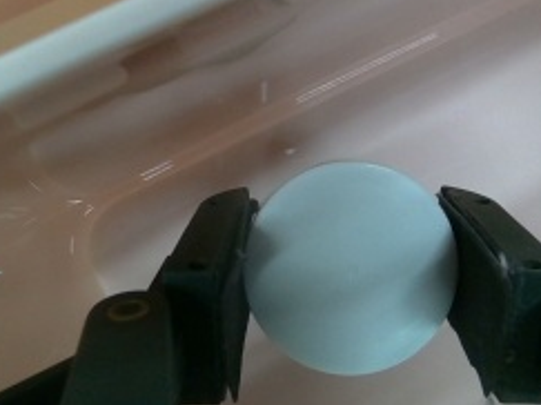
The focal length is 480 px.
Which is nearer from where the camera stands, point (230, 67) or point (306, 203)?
point (306, 203)

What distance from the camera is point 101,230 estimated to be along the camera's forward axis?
0.163 m

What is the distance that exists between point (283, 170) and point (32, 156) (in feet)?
0.266

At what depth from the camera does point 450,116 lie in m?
0.164

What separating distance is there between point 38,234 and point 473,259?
137 millimetres

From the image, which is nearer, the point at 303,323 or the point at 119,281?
the point at 303,323

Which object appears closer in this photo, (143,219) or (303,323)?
(303,323)

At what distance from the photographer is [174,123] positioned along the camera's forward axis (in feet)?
0.525

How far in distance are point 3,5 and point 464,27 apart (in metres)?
0.149

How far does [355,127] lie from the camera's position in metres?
0.164

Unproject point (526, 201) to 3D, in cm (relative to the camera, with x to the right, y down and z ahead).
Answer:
(9.3, 0.0, 16.9)

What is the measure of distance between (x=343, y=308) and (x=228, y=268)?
0.024 metres

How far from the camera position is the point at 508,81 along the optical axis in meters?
0.164

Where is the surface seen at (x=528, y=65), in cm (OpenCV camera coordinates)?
(9.1, -4.8, 16.3)

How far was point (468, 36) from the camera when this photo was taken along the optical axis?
0.529 ft

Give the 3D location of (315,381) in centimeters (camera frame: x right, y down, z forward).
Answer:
(1.6, 6.4, 17.3)

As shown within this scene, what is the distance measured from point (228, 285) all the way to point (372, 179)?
3.3cm

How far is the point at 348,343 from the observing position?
0.088 meters

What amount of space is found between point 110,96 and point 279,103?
2.14 inches

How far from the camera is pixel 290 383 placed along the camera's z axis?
17.3cm

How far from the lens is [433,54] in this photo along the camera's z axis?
162mm
